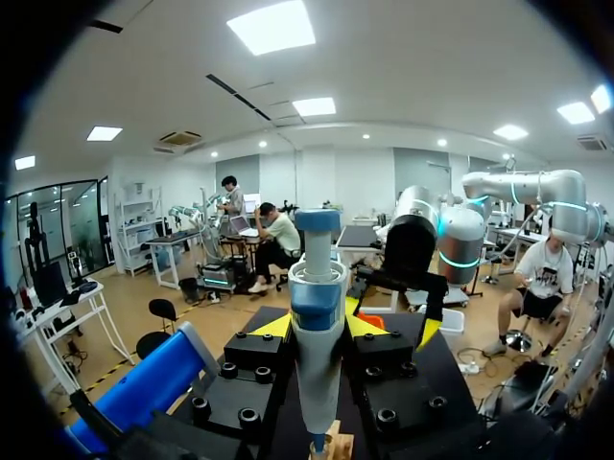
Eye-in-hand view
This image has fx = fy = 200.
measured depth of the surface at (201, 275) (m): 2.66
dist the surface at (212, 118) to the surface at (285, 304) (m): 3.01
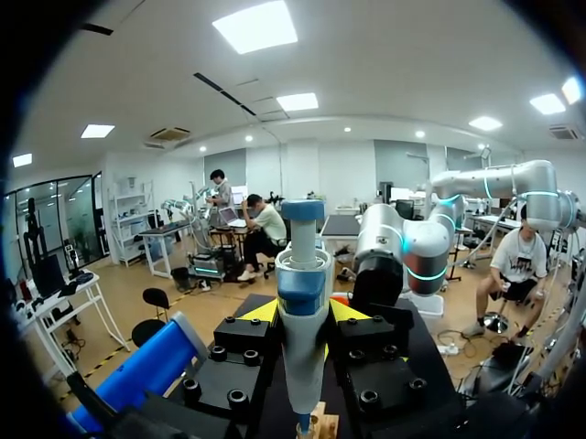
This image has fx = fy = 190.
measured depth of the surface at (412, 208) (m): 3.57
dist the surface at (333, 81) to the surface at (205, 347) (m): 2.81
